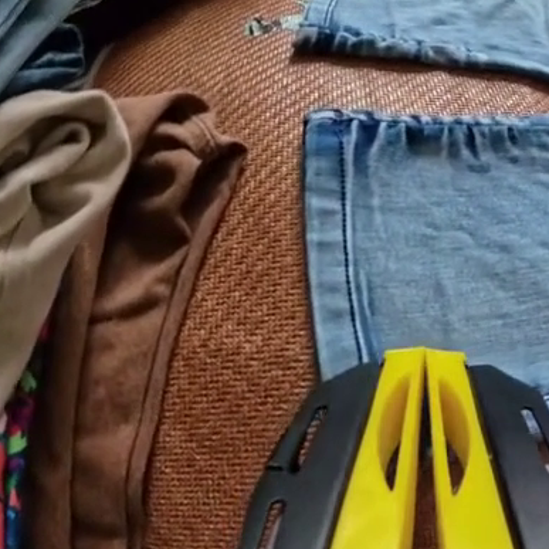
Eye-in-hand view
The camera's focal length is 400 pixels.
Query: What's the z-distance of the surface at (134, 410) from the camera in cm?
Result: Estimated at 25.5 cm.
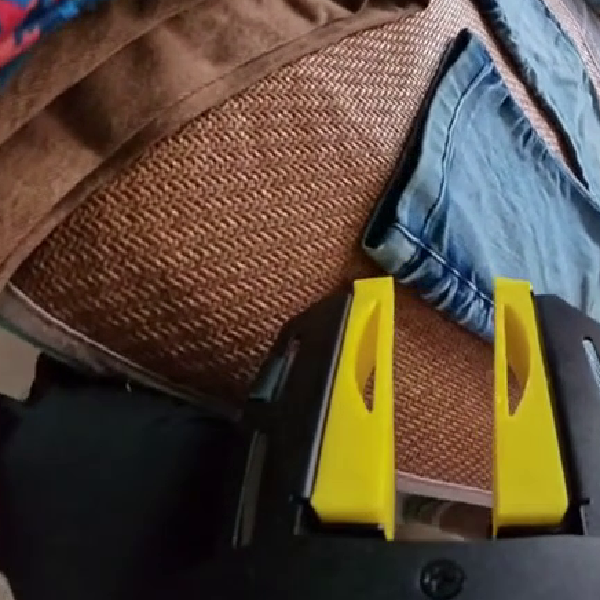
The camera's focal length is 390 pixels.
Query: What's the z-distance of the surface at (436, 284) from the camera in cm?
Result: Estimated at 24.9 cm.
